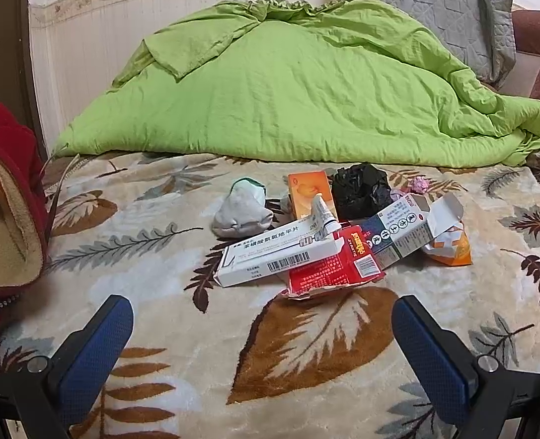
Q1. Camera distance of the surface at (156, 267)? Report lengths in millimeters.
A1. ~293 mm

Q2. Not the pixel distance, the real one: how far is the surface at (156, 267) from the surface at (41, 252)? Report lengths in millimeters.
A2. ~122 mm

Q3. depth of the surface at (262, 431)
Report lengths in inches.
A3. ~6.0 in

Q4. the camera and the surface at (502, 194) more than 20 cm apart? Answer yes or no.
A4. Yes

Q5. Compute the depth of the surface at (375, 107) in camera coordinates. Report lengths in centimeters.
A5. ~62.7 cm

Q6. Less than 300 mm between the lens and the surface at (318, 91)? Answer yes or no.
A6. No

